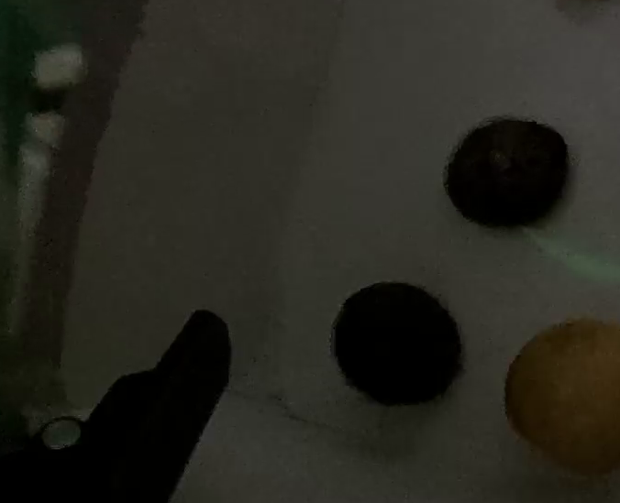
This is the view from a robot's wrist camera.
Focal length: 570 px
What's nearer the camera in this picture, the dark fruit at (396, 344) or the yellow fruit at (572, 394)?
The yellow fruit
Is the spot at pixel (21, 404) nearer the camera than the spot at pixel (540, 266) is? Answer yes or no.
Yes
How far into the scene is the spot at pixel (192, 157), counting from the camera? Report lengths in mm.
184 mm
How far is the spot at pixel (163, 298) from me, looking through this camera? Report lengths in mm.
178 mm
